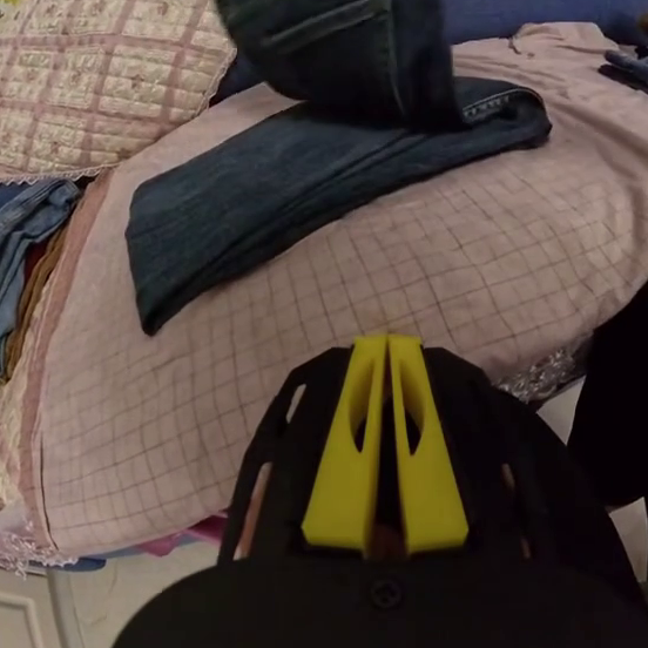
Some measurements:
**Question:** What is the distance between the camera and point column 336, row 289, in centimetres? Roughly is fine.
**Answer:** 26 centimetres

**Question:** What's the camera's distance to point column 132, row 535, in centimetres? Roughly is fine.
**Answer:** 23 centimetres

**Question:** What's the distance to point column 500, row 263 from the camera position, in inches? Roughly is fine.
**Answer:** 9 inches

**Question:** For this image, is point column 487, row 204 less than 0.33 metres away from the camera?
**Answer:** yep

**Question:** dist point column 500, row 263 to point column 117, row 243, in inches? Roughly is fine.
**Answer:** 20 inches

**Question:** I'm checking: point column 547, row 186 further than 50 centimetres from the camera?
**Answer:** nope

